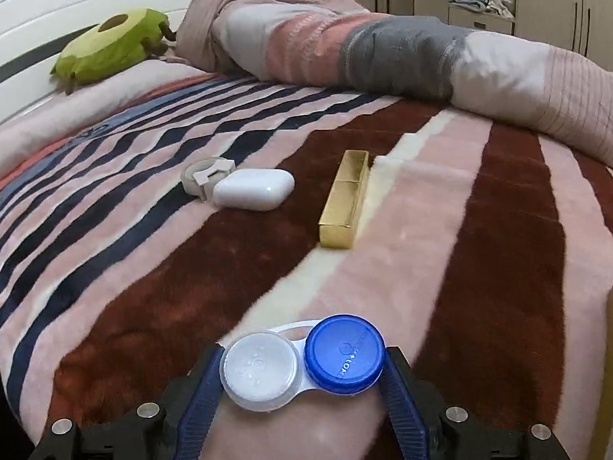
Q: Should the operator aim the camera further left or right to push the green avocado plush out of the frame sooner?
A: right
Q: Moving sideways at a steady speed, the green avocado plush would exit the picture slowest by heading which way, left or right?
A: right
